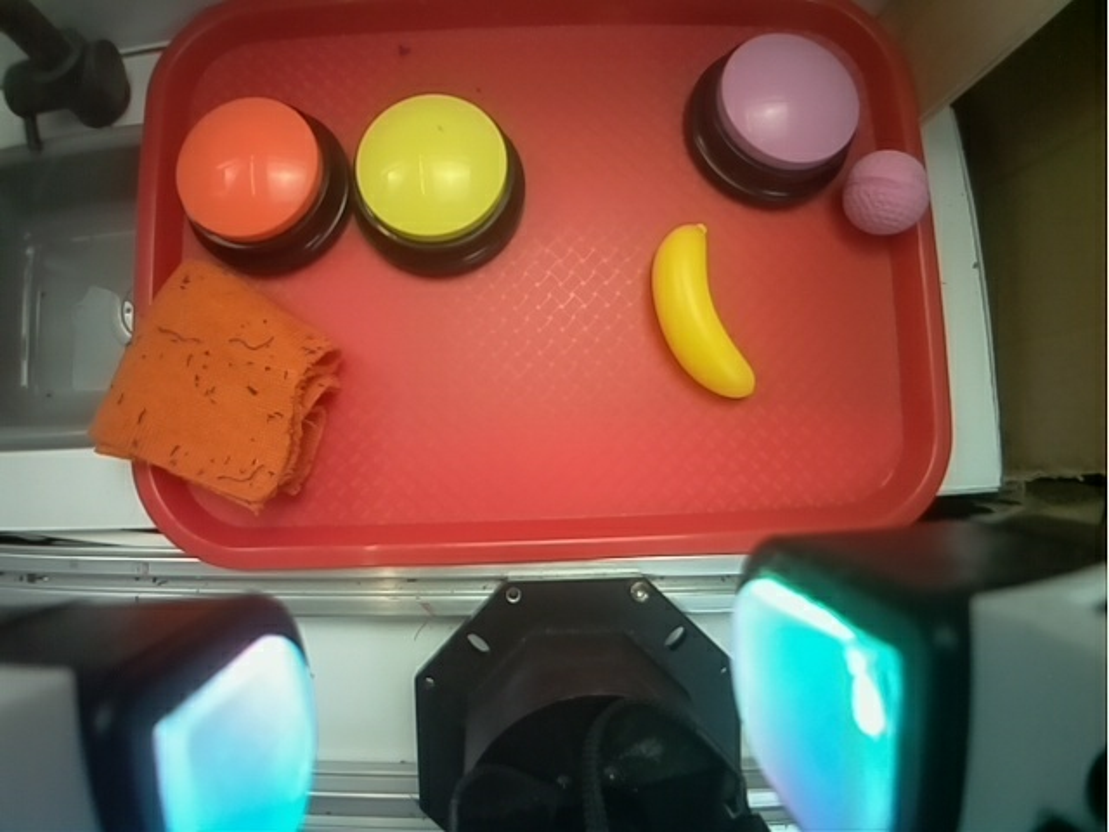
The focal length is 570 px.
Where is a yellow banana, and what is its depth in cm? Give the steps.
Position in the image: (697, 312)
Endpoints: (668, 234), (721, 395)
Size in the image = sqrt((721 - 668)^2 + (395 - 234)^2) = 169 px
True size ≈ 8.3 cm
Distance = focal length * true size / size in the image = 570 * 8.3 / 169 = 28.0 cm
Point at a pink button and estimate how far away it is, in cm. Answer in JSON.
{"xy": [789, 103], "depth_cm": 26.2}
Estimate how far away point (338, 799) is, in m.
0.281
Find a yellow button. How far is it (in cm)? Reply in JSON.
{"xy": [435, 170], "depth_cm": 25.8}
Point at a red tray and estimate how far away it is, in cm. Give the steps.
Position in the image: (522, 470)
Endpoints: (136, 284), (938, 284)
Size in the image = 938 - 136 = 802 px
True size ≈ 41.1 cm
Distance = focal length * true size / size in the image = 570 * 41.1 / 802 = 29.2 cm
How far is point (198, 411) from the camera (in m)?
0.261
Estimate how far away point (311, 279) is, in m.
0.292
